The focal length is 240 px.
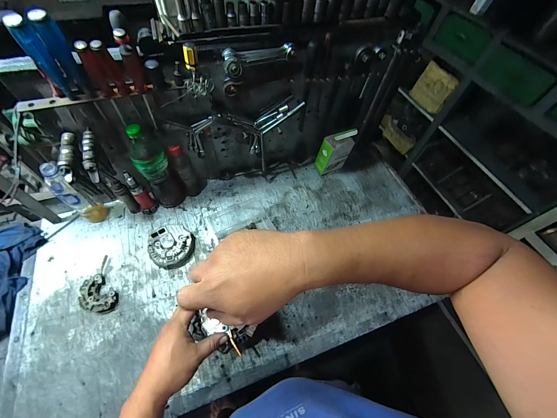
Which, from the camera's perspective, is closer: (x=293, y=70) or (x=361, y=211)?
(x=293, y=70)

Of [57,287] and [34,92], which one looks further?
[57,287]

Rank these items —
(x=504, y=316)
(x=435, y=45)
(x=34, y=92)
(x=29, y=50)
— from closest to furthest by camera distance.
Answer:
(x=504, y=316), (x=29, y=50), (x=34, y=92), (x=435, y=45)

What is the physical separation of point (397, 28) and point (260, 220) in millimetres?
590

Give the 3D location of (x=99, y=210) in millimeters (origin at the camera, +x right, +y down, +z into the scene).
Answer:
(-527, 6, 719)

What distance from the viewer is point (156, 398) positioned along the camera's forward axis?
346 millimetres

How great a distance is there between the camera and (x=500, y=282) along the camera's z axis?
237 millimetres

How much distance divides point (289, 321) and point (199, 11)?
2.198 feet

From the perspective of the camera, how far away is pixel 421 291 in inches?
10.76

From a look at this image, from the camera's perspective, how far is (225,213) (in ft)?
2.429

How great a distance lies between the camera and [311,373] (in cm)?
132.1

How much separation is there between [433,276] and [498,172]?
1437 millimetres

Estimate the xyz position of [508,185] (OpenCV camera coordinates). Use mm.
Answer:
(1113, -112, 1179)

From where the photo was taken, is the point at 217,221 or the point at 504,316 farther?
the point at 217,221

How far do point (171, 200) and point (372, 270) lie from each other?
0.630m

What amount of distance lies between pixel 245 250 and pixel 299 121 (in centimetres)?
57.9

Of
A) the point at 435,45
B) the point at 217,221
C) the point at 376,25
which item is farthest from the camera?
the point at 435,45

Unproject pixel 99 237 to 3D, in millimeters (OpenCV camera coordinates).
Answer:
(-500, 79, 682)

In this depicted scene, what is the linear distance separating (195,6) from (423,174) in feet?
5.090

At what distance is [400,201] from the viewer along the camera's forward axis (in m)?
0.807

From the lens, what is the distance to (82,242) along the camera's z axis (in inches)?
26.42

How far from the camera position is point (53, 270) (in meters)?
0.626

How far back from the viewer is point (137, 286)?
2.035 ft
